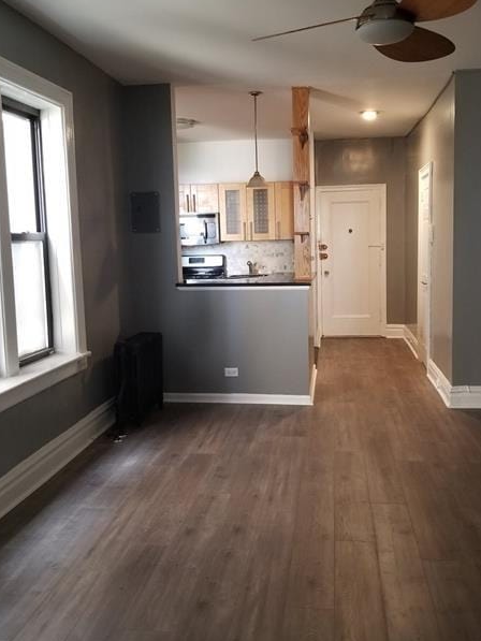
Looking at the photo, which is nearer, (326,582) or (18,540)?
(326,582)

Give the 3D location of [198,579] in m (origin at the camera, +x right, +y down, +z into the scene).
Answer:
(-0.17, 1.04, 2.21)

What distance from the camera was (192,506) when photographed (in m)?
2.81

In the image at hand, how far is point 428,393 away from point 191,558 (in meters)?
2.96

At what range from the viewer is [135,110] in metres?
4.38

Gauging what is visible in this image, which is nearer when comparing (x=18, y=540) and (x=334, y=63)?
(x=18, y=540)

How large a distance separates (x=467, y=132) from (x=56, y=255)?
312cm

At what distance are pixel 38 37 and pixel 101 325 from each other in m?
1.92

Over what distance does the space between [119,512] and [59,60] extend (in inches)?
106

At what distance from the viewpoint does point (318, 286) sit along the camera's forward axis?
6.84 metres

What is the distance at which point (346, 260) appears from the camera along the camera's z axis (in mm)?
6969

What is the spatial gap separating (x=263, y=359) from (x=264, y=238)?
266 cm

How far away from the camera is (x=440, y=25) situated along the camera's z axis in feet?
10.1

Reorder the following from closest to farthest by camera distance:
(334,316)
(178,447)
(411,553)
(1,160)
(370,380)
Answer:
(411,553)
(1,160)
(178,447)
(370,380)
(334,316)

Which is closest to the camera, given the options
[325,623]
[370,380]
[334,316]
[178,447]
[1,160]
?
[325,623]

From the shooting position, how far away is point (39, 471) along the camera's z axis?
124 inches

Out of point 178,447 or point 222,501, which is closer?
point 222,501

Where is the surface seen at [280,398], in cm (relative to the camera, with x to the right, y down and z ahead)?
(34, 64, 447)

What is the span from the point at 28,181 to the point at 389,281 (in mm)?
4827

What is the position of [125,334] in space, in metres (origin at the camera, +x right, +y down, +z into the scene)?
(-0.94, 0.11, 4.47)

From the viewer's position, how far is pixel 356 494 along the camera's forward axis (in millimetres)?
2874

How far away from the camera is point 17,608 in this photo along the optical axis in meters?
2.09

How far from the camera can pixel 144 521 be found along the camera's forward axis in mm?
2678
